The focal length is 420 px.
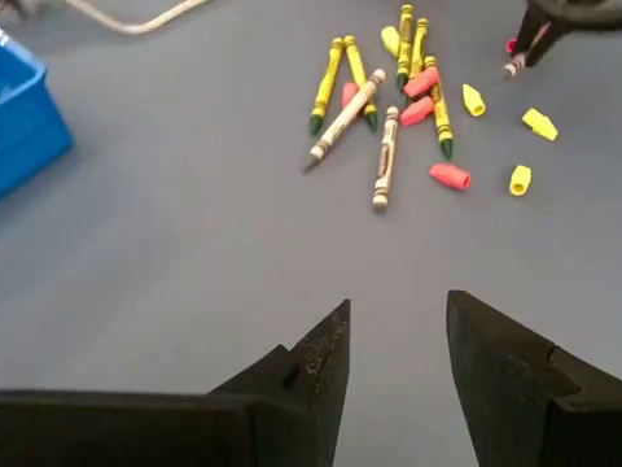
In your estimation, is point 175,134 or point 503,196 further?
point 175,134

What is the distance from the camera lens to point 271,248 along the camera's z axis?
0.252 m

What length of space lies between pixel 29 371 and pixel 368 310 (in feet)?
0.600

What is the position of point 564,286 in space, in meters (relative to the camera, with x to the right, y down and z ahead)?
(0.146, 0.030, 0.227)

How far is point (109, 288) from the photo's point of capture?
25.0cm

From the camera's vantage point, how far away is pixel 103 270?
25.5 centimetres

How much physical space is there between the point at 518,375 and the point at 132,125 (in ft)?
0.982

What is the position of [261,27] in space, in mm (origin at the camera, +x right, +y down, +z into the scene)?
(-38, -161, 335)

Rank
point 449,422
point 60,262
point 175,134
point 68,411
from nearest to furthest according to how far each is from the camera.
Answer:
point 68,411
point 449,422
point 60,262
point 175,134

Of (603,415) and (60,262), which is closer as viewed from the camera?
(603,415)

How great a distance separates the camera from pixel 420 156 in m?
0.272

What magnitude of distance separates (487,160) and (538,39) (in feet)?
0.269

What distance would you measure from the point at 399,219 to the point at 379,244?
0.069ft

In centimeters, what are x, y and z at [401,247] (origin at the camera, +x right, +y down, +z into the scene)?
(5.4, 0.8, 24.6)

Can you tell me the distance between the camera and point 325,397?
6.7 centimetres

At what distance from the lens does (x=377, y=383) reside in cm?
21.5

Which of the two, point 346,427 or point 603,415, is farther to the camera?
point 346,427

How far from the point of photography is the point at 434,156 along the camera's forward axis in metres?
0.271

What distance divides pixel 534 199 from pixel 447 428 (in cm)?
14.8

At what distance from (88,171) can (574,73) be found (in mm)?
349

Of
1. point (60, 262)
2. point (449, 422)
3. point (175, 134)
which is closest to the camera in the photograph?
point (449, 422)

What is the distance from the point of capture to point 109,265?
256 millimetres

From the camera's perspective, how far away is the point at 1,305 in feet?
0.823
